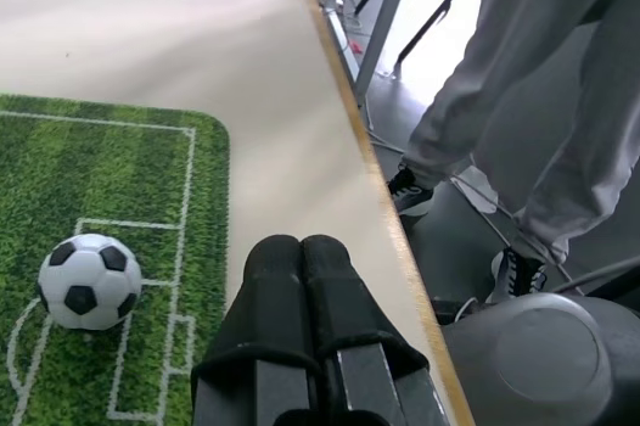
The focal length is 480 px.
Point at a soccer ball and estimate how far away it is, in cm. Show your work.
Location: (88, 287)
Edge pixels: (38, 281), (140, 281)
Apparent size = 140 − 38 = 102 px
Actual size ≈ 2.4 cm
Depth = focal length × actual size ÷ apparent size = 480 × 2.4 ÷ 102 = 11.3 cm
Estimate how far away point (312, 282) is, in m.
0.08
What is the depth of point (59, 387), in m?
0.12
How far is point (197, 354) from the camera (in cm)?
12.8
